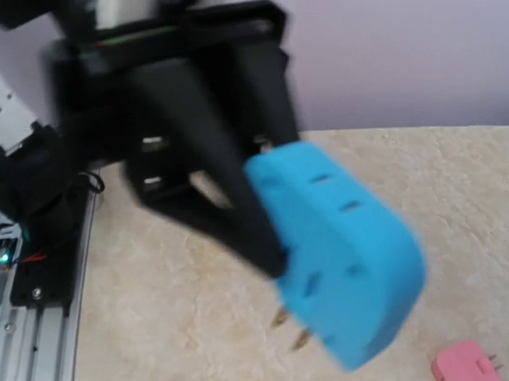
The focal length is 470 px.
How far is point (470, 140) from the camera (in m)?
0.718
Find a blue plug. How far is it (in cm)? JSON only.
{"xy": [350, 285], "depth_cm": 12.5}
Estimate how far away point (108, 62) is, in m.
0.143
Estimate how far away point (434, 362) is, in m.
0.453
